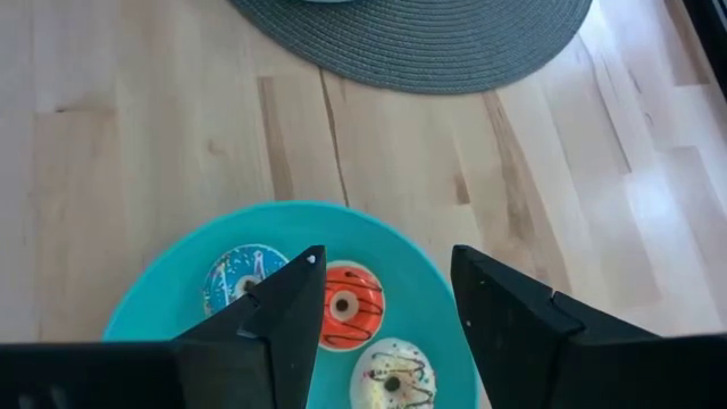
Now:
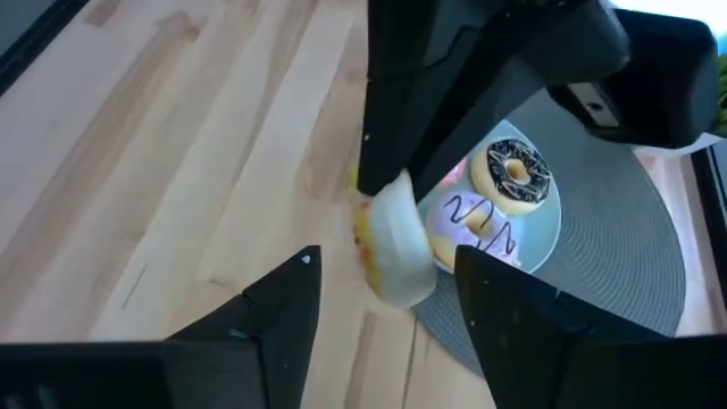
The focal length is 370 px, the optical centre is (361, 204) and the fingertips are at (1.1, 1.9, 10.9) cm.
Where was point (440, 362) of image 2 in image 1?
[361, 98]
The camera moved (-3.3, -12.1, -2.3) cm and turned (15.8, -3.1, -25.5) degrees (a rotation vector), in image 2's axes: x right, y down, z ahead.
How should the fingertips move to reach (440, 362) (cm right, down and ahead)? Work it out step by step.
In image 1: (361, 98)
Lens distortion: small
With the camera's turn undone = (361, 98) rotated by (-15.8, 3.1, 25.5) degrees = (402, 214)
Shift in y = 214 - 362 = -148 px
Pixels from centre = 214 - 204 = 10 px
Depth = (focal length * move down - pixels from centre * move ahead) / shift = (370 * (-12.1) - 10 * (-2.3)) / (-148) = (-4477 - (-23)) / (-148) = -4454 / (-148) = 30.1 cm
Right of the camera = (x - centre x) * depth / focal length = (440 - 361) * 30.1 / 370 = 6.4 cm
Down from the camera = (y - centre y) * depth / focal length = (362 - 204) * 30.1 / 370 = 12.9 cm
Offset = (right, down, depth) - fingertips = (6.4, 12.9, 30.1) - (1.1, 1.9, 10.9) = (5.3, 11.0, 19.2) cm
Would closing now pinch that exact spot? no
